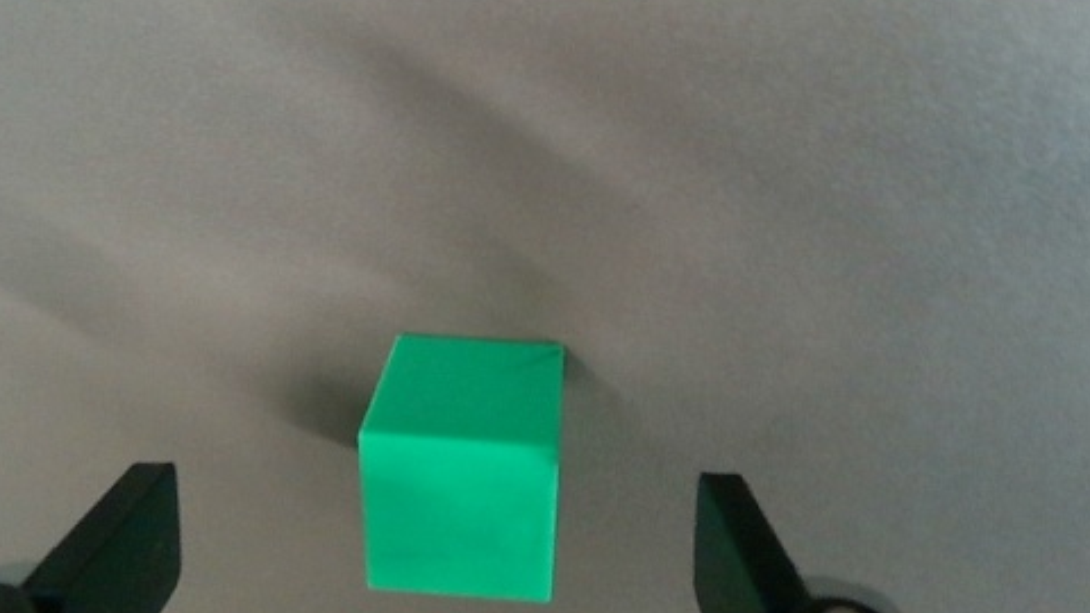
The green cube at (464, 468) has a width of 32 millimeters.
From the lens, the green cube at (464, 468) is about 140 millimeters away.
